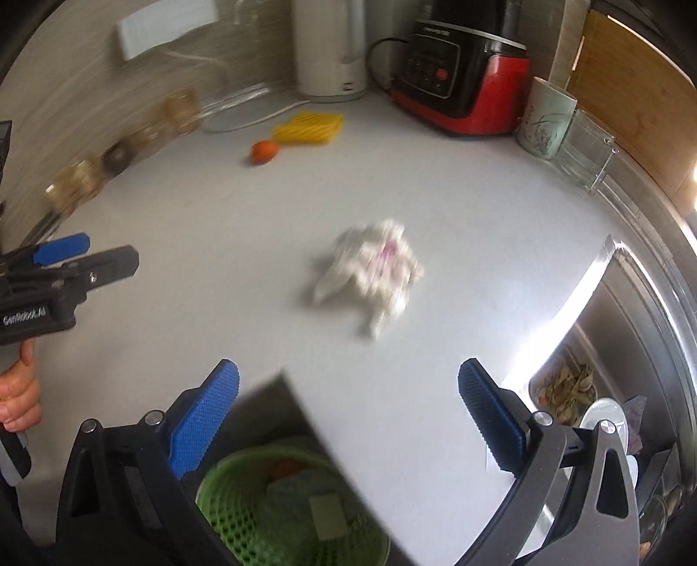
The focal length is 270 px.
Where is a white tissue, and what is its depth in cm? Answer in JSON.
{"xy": [373, 258], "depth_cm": 18.9}
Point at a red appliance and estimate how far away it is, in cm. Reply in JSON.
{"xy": [461, 77], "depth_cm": 27.1}
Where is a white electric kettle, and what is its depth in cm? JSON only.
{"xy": [335, 73], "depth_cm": 37.6}
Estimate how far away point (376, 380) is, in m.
0.18
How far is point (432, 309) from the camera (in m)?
0.21
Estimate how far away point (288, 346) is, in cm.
19.7
